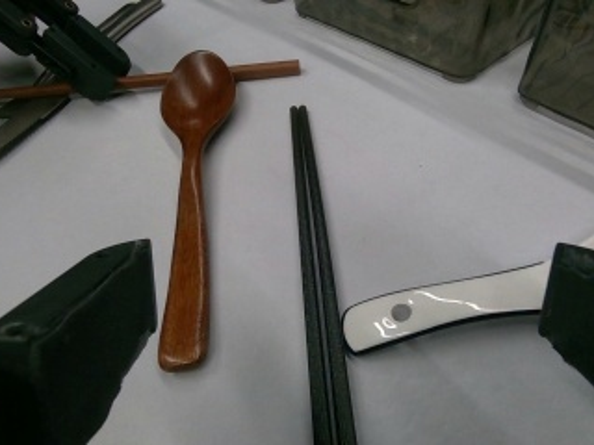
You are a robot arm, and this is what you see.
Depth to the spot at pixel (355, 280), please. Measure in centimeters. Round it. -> Approx. 15cm
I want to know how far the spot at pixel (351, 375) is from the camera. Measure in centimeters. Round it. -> Approx. 12cm
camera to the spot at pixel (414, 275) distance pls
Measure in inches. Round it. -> Approx. 6in
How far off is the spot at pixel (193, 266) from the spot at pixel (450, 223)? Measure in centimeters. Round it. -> Approx. 10cm
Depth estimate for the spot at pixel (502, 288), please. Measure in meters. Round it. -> Approx. 0.12m
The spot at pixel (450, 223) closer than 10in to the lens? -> Yes
